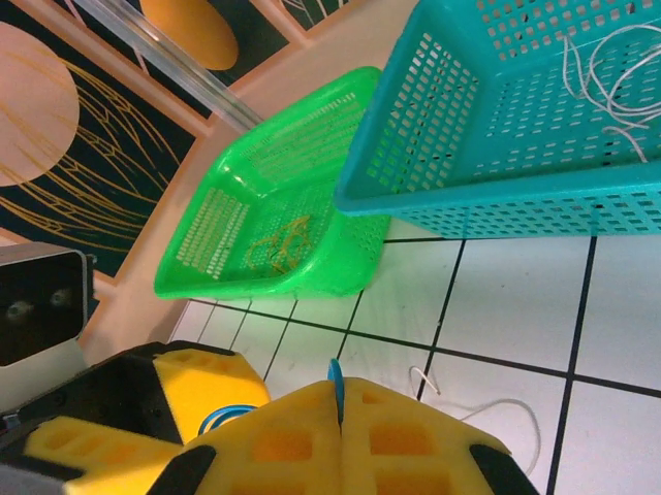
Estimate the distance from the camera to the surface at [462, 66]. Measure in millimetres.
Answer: Looks like 403mm.
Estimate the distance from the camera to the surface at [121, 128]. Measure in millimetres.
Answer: Looks like 711mm.
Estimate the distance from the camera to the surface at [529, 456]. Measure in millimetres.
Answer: Looks like 239mm.
